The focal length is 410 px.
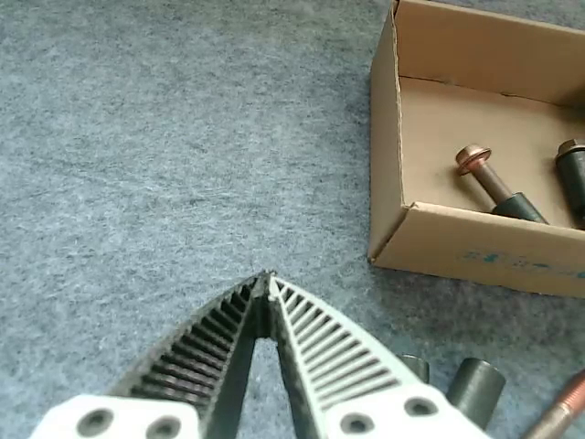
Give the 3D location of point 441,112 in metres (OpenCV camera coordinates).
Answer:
(0.095, -0.068, 0.265)

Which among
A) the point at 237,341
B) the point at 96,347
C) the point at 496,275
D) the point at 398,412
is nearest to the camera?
the point at 398,412

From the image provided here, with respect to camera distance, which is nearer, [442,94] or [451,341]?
[451,341]

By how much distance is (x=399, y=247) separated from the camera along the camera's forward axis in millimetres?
183

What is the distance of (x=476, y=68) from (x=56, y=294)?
27.1cm

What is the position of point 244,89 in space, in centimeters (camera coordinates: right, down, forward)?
(-3.0, -8.2, 26.0)

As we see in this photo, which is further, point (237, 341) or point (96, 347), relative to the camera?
point (96, 347)

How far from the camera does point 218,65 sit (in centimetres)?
26.8

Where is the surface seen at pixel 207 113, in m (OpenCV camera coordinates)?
(-0.050, -0.063, 0.245)

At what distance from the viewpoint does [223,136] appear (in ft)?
0.778

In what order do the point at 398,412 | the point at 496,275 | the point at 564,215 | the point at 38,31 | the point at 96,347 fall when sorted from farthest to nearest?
the point at 38,31
the point at 564,215
the point at 496,275
the point at 96,347
the point at 398,412

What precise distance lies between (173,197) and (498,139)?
19.9 centimetres

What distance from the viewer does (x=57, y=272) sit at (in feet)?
0.606

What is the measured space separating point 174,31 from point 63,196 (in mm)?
142

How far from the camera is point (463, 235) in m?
0.169

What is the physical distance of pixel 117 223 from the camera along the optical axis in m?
0.201

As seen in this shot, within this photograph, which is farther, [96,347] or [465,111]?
[465,111]

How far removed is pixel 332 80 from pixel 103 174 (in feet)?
0.503

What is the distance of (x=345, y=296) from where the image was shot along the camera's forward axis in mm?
194

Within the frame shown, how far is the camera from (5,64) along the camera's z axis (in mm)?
248

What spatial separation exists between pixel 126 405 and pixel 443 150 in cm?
22.4

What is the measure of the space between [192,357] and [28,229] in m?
0.145

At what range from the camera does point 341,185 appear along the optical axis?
0.229 metres
